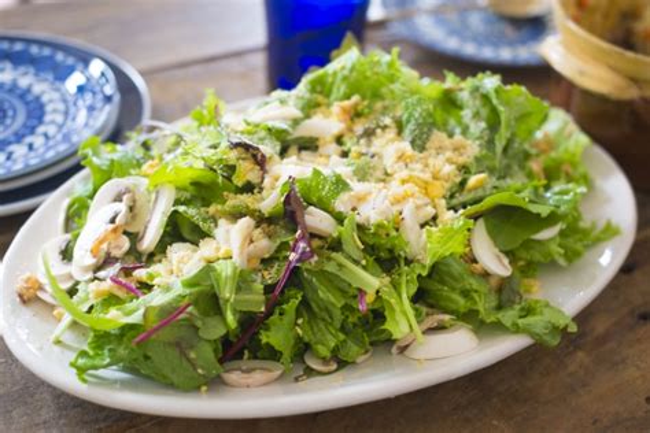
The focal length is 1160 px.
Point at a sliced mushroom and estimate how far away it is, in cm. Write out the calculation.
Pixel: (98, 239)
Edge pixels: (74, 277), (119, 203)
Apparent size = sqrt((119 - 74)**2 + (277 - 203)**2) = 87 px
True size ~ 4.5 cm
Distance from the camera = focal length * true size / apparent size = 1160 * 4.5 / 87 = 60.0 cm
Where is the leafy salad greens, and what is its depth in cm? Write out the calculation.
Pixel: (320, 225)
Edge pixels: (44, 278), (587, 176)
Apparent size = sqrt((587 - 44)**2 + (278 - 176)**2) = 552 px
True size ~ 28.9 cm
Distance from the camera = focal length * true size / apparent size = 1160 * 28.9 / 552 = 60.7 cm
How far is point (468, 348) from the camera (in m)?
0.58
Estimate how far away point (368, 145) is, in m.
0.66
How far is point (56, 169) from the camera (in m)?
0.72
